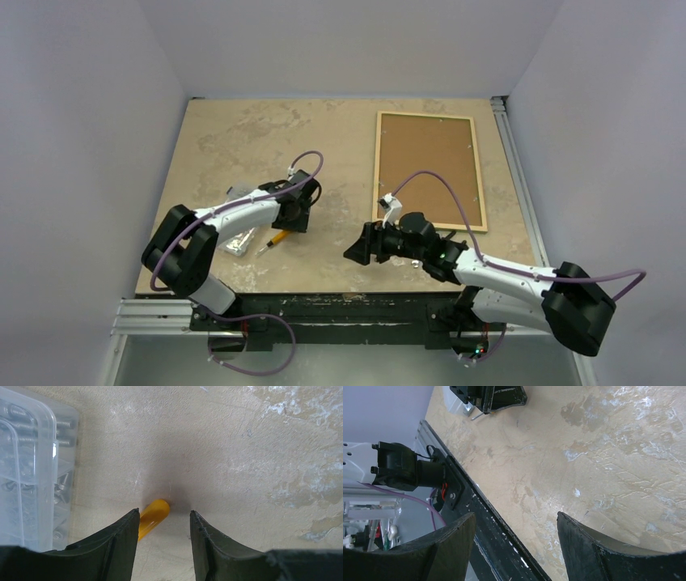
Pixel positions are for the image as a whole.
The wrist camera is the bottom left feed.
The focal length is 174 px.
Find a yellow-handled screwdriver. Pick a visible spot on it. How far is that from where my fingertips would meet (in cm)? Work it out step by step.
Where the fingertips would meet: at (164, 513), depth ≈ 14.8 cm
Yellow-handled screwdriver: at (153, 515), depth ≈ 14.9 cm
Ahead = object depth - fingertip depth = 14.9 - 14.8 = 0.1 cm
Right of the fingertips ≈ -1.0 cm
Down from the fingertips ≈ 0.2 cm
Straight-line distance = sqrt(ahead^2 + right^2 + down^2) = sqrt(0.1^2 + (-1.0)^2 + 0.2^2) = 1.0 cm
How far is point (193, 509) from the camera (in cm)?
15.6
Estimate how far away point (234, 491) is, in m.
0.145
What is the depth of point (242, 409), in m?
0.118
